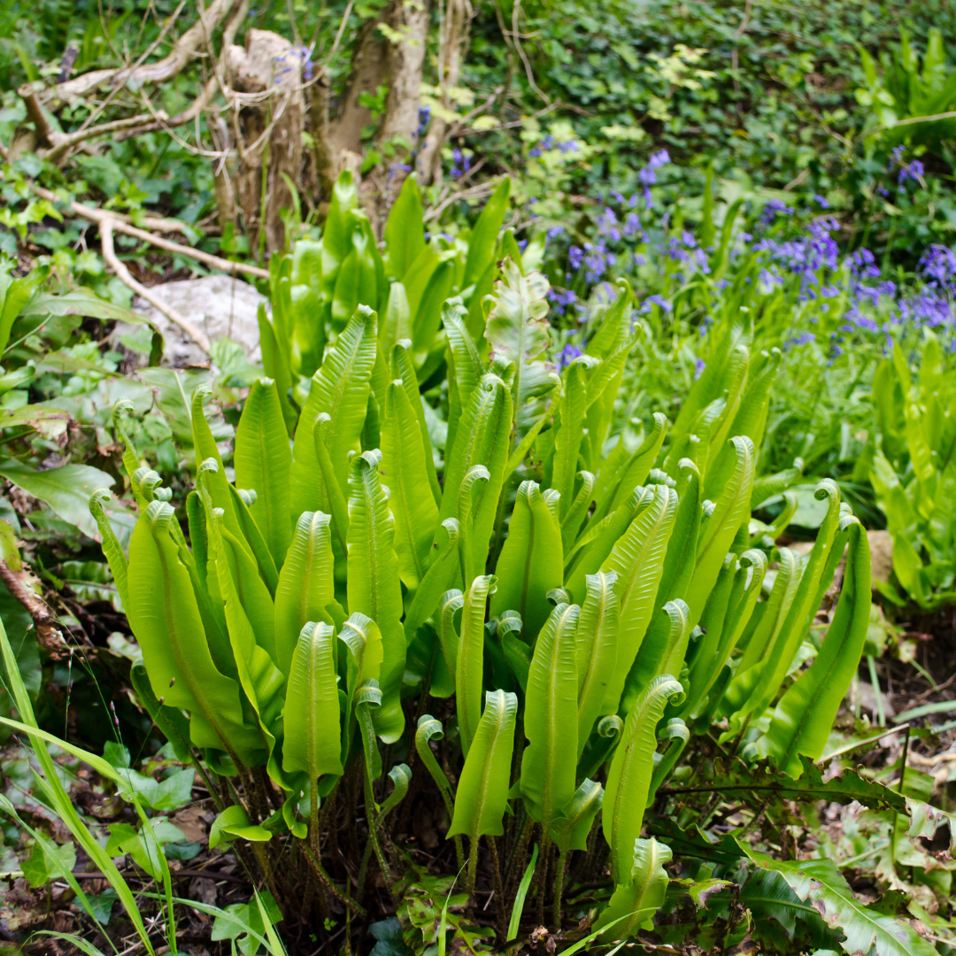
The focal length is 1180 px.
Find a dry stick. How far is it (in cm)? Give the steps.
Position in the image: (153, 238)
Endpoints: (33, 188), (265, 278)
Span in the image = √((265 - 33)² + (278 - 188)²) = 249 px
Physical span ≈ 40.5 cm
Depth = focal length × physical span / span in the image = 1180 × 40.5 / 249 = 191.9 cm
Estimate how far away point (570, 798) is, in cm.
103.6
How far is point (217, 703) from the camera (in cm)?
104.8
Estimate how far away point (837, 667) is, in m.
1.10
